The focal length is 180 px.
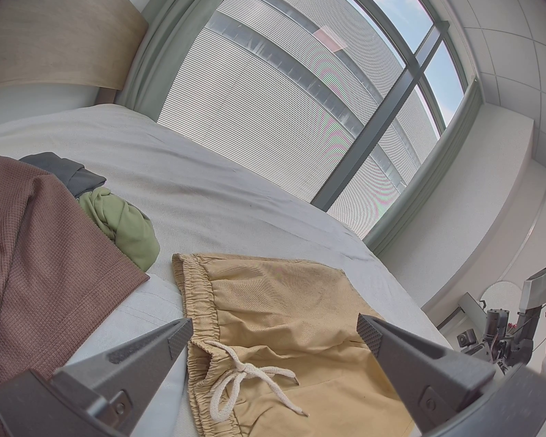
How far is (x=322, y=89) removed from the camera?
1.069 meters

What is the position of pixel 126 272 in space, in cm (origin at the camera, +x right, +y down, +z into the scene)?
(-13.9, 5.0, 13.4)

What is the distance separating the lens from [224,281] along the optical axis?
0.189m

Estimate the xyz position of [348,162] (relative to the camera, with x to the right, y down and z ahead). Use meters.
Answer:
(0.620, -0.469, 1.381)

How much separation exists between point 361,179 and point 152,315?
64.92 inches

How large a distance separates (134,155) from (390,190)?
1974 mm

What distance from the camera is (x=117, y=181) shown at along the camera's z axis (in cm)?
26.0

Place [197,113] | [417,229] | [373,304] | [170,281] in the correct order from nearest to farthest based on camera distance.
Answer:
[170,281] → [373,304] → [197,113] → [417,229]

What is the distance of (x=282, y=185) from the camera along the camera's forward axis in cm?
137.8

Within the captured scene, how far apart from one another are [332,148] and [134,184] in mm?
1380

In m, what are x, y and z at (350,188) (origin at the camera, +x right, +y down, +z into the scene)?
(0.673, -0.264, 1.470)

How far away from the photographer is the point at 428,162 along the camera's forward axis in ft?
4.667

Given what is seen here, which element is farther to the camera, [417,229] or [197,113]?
[417,229]

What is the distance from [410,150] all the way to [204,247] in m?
1.992

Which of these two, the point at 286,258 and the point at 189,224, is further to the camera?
the point at 286,258

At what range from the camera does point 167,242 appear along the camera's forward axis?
0.784 feet

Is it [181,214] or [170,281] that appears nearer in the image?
[170,281]

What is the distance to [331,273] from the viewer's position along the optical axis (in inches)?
17.14

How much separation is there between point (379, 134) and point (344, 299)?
1421mm

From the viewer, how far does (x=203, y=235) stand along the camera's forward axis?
0.301 meters

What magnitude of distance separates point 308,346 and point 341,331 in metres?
0.070

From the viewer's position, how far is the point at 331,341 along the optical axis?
0.203m

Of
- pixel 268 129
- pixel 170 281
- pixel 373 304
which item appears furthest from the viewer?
pixel 268 129
